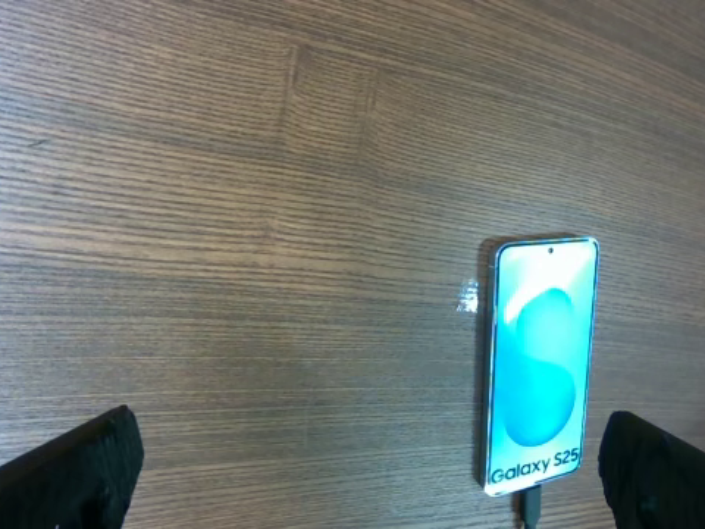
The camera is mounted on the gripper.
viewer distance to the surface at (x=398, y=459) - 25 cm
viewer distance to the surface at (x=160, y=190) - 19 cm
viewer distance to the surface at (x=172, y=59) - 18 cm
